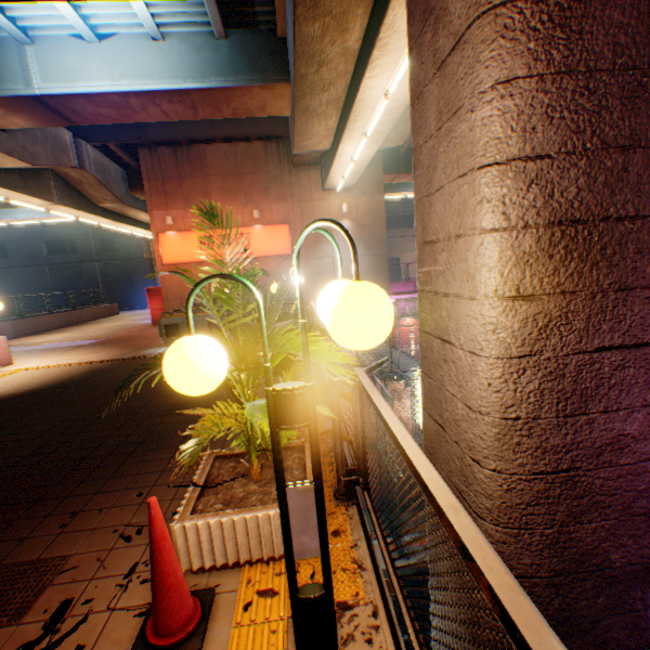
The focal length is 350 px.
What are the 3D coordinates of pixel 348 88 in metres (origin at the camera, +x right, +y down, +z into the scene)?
(0.62, -6.28, 9.36)

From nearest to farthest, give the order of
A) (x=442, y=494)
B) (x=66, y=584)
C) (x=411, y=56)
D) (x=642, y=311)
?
(x=442, y=494) < (x=642, y=311) < (x=66, y=584) < (x=411, y=56)

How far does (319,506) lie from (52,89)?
13.6 meters

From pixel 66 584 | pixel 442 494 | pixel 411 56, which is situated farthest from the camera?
pixel 411 56

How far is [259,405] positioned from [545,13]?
271cm

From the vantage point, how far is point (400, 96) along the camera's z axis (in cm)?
876

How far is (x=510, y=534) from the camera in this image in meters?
2.36

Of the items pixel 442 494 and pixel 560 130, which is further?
pixel 560 130

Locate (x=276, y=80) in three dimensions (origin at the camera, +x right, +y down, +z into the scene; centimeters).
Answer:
(-143, -726, 1051)

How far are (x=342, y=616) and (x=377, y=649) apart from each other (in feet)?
0.88

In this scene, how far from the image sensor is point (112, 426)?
5.36 metres

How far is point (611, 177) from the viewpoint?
2.01m

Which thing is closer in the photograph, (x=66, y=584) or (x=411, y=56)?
(x=66, y=584)

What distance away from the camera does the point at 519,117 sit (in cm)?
196

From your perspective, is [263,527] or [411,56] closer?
[263,527]

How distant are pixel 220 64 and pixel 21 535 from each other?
11933 mm

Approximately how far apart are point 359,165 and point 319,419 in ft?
40.0

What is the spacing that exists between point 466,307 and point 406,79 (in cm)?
784

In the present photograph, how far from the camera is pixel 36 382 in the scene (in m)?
8.49

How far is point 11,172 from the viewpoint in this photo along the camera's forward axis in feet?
45.3

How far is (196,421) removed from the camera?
5.25m

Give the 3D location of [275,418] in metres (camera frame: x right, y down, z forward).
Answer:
(-0.24, 0.45, 1.66)

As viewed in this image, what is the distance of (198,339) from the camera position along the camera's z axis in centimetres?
155
